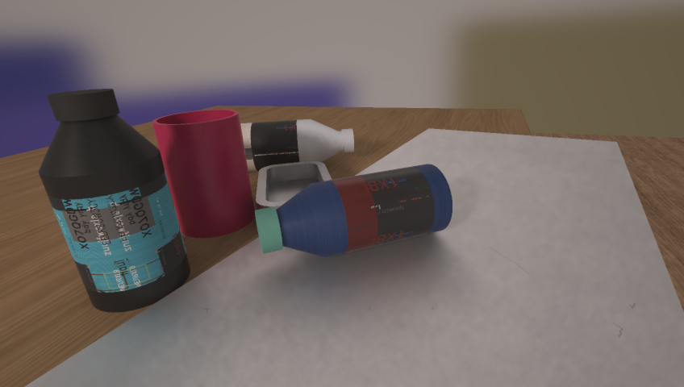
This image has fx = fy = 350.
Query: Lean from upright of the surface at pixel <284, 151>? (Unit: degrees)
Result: 0
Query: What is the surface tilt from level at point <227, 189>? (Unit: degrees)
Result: 90
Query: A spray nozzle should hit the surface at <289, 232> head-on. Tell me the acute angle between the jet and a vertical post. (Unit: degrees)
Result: 81
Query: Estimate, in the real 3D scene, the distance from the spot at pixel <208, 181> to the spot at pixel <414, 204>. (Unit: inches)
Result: 6.3
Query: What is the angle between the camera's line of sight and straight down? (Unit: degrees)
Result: 67
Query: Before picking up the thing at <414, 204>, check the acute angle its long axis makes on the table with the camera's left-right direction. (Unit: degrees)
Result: 19
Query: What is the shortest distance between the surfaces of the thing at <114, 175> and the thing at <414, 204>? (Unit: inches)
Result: 2.0
